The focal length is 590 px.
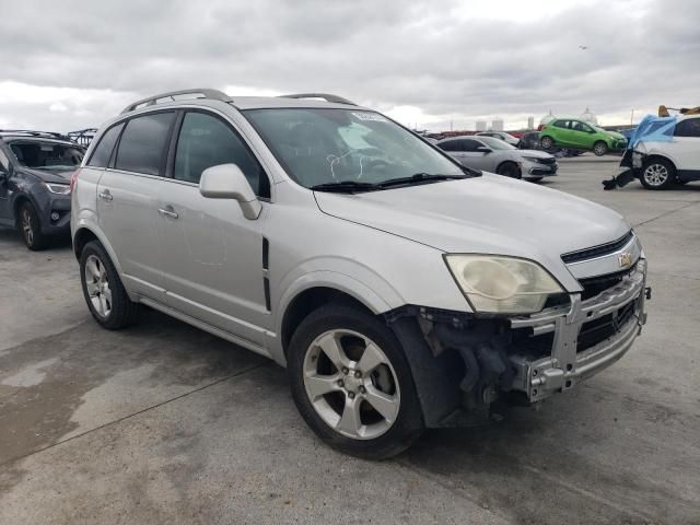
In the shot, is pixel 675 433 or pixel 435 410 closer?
pixel 435 410

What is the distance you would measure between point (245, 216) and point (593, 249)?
170 cm

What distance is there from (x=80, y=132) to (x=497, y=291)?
19.7 metres

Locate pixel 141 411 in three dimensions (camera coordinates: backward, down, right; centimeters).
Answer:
(-337, 85, -118)

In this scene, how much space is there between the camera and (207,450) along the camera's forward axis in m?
2.95

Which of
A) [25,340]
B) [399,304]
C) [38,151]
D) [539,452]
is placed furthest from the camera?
[38,151]

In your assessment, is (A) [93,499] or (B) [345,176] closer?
(A) [93,499]

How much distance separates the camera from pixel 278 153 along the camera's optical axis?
3168mm

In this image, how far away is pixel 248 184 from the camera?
9.84ft

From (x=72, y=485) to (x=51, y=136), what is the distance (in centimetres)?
843

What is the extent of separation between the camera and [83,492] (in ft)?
8.64

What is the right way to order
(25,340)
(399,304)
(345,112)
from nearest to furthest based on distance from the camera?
(399,304) → (345,112) → (25,340)

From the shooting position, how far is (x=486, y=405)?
242cm

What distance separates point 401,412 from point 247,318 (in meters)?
1.12

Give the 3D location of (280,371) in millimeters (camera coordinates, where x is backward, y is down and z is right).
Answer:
(-3896, 716, -457)

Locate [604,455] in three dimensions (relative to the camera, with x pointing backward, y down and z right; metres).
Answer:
(-2.82, 0.92, 1.21)

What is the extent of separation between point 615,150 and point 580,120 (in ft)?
6.82

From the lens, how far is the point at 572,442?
9.65 feet

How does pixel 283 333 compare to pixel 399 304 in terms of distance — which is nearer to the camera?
pixel 399 304

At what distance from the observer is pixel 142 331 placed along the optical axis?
4.71 metres

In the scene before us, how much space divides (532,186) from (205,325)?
2.18 meters

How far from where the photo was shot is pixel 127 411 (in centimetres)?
338

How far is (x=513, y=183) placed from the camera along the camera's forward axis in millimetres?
3637
